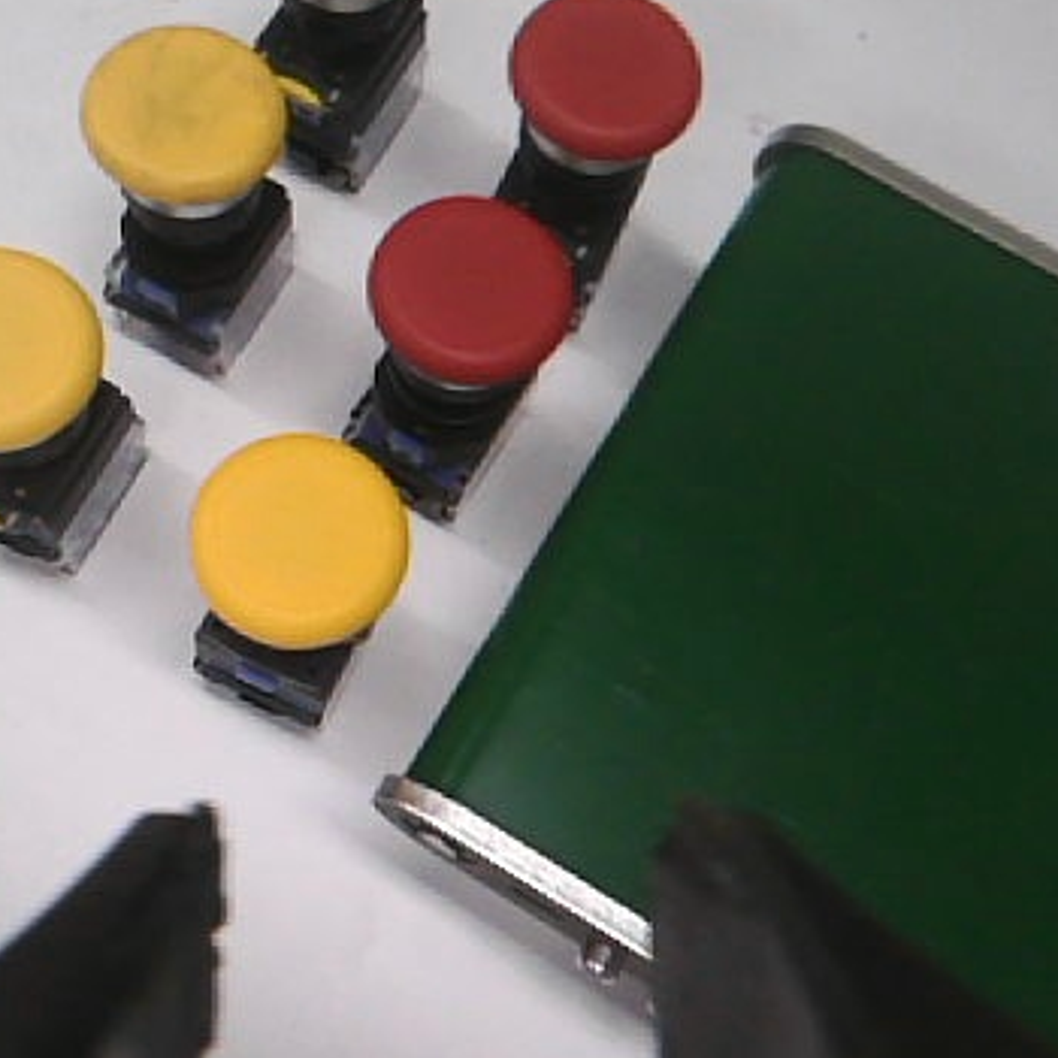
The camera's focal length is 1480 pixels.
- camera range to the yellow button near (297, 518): 10 in
